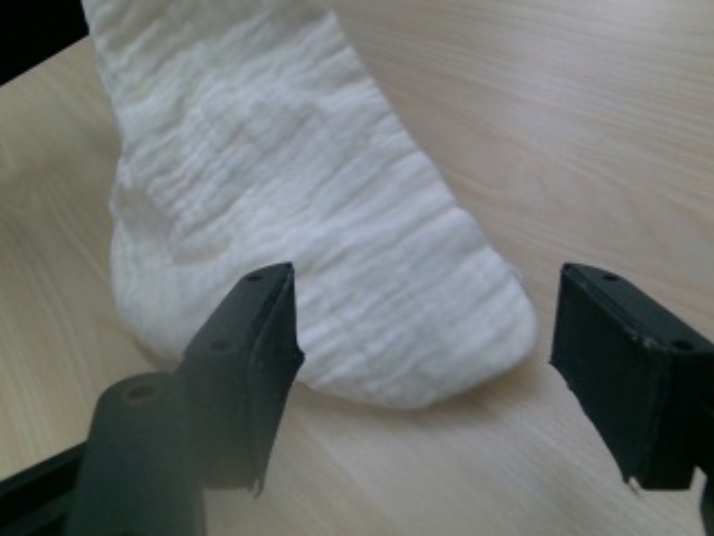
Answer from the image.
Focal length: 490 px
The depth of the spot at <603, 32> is 25.3 cm.
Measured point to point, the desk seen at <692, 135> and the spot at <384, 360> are 15.8 cm apart.
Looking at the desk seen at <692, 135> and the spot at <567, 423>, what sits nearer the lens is the spot at <567, 423>.
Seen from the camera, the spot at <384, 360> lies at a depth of 16.1 cm.
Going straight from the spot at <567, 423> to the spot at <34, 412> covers 20.6 cm.
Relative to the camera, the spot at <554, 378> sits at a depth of 14.8 cm.
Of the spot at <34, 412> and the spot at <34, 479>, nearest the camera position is the spot at <34, 479>.
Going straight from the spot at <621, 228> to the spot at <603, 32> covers 14.2 cm.
